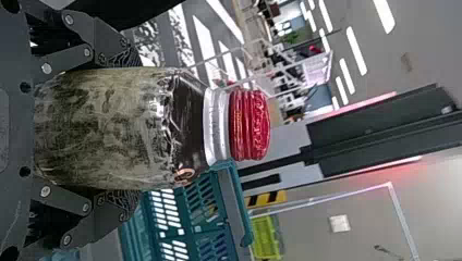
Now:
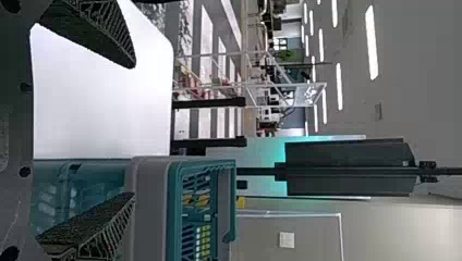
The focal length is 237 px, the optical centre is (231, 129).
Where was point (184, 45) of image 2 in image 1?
[186, 59]
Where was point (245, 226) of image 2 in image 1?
[290, 220]
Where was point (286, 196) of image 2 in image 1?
[322, 179]
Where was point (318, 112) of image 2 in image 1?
[343, 83]
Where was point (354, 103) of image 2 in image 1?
[377, 63]
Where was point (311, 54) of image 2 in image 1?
[318, 28]
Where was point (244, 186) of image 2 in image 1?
[277, 179]
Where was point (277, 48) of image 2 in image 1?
[282, 33]
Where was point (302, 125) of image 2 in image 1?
[329, 102]
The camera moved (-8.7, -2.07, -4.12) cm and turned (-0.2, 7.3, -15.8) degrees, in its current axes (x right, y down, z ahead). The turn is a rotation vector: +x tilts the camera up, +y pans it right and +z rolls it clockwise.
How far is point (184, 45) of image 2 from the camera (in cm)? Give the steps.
Same point in image 1: (186, 59)
Lens distortion: small
Corrected for the turn = (186, 59) rotated by (0.2, -7.3, 15.8) degrees = (176, 42)
Disparity in x = 176 − 184 = -8 px, too small to triangulate
Estimated depth ≈ 290.7 cm
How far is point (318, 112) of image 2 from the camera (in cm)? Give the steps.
Same point in image 1: (343, 83)
Lens distortion: small
Corrected for the turn = (343, 83) rotated by (0.2, -7.3, 15.8) degrees = (316, 111)
Disparity in x = 316 − 318 = -2 px, too small to triangulate
Estimated depth ≈ 689.5 cm
